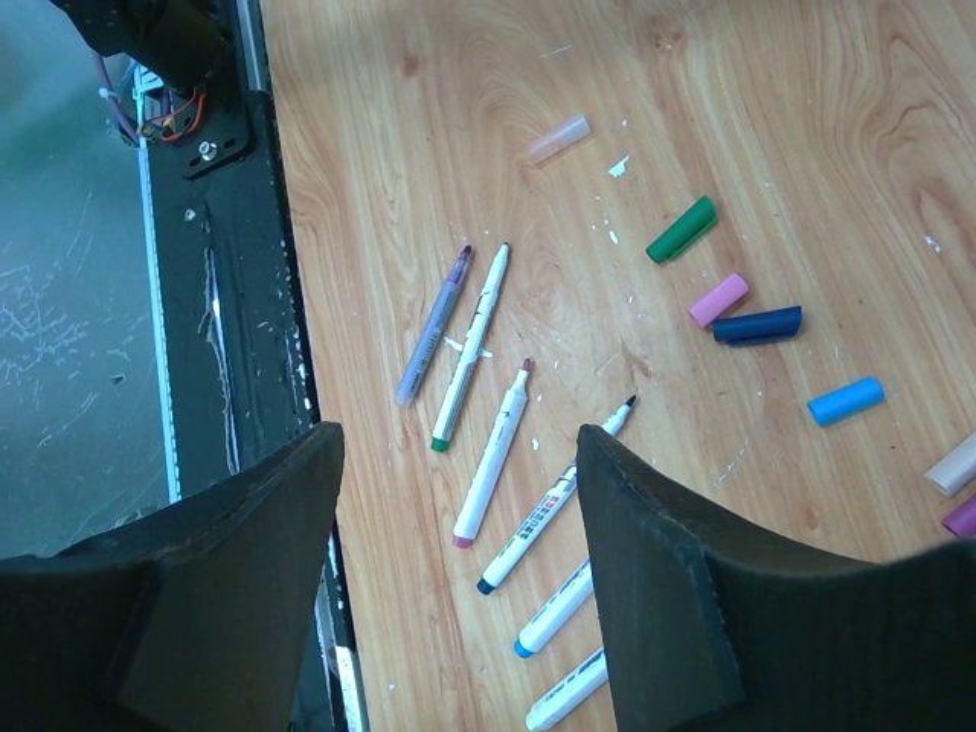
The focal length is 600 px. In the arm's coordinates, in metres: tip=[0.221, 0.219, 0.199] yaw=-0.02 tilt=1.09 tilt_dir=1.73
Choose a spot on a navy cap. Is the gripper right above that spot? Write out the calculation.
Navy cap: at (770, 327)
Where the gripper would land: (587, 461)
Gap right in the picture ≈ 0.095 m
Gap up in the picture ≈ 0.064 m
Picture right, in the arm's axes = (cos(yaw), sin(yaw)) = (cos(-0.02), sin(-0.02)) = (1.000, -0.020)
Picture up, in the arm's axes = (-sin(yaw), cos(yaw)) = (0.020, 1.000)
Move = gap right · picture right + gap up · picture up = 0.095 · (1.000, -0.020) + 0.064 · (0.020, 1.000) = (0.096, 0.062) m
New position = tip + move = (0.221, 0.219) + (0.096, 0.062) = (0.317, 0.281) m
Distance to move = √(0.096² + 0.062²) = 0.114 m
Lined up (within 0.02 m)? 0.114 ≥ 0.02, so no
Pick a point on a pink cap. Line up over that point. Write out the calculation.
Pink cap: at (729, 290)
Where the gripper would land: (587, 461)
Gap right in the picture ≈ 0.077 m
Gap up in the picture ≈ 0.085 m
Picture right, in the arm's axes = (cos(yaw), sin(yaw)) = (cos(-0.02), sin(-0.02)) = (1.000, -0.020)
Picture up, in the arm's axes = (-sin(yaw), cos(yaw)) = (0.020, 1.000)
Move = gap right · picture right + gap up · picture up = 0.077 · (1.000, -0.020) + 0.085 · (0.020, 1.000) = (0.079, 0.083) m
New position = tip + move = (0.221, 0.219) + (0.079, 0.083) = (0.300, 0.302) m
Distance to move = √(0.079² + 0.083²) = 0.115 m
Already lined up (within 0.02 m)? 0.115 ≥ 0.02, so no
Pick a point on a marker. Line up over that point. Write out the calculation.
Marker: at (513, 404)
Where the gripper would land: (587, 461)
Gap right in the picture ≈ -0.040 m
Gap up in the picture ≈ 0.032 m
Picture right, in the arm's axes = (cos(yaw), sin(yaw)) = (cos(-0.02), sin(-0.02)) = (1.000, -0.020)
Picture up, in the arm's axes = (-sin(yaw), cos(yaw)) = (0.020, 1.000)
Move = gap right · picture right + gap up · picture up = -0.040 · (1.000, -0.020) + 0.032 · (0.020, 1.000) = (-0.039, 0.033) m
New position = tip + move = (0.221, 0.219) + (-0.039, 0.033) = (0.182, 0.252) m
Distance to move = √((-0.039)² + 0.033²) = 0.051 m
Already lined up (within 0.02 m)? 0.051 ≥ 0.02, so no
